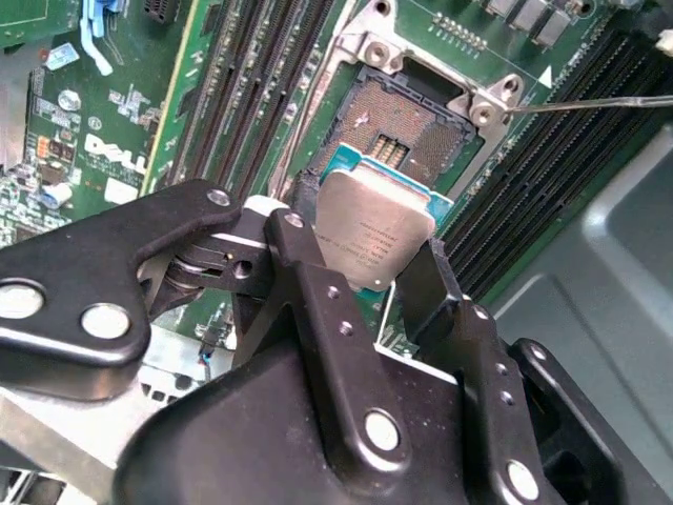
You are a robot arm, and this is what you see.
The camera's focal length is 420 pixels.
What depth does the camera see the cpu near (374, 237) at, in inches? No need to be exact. 6 in
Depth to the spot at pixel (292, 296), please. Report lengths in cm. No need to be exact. 9 cm
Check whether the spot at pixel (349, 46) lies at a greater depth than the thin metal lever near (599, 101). yes
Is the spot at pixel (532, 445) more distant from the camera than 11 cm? no
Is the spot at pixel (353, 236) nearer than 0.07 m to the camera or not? no
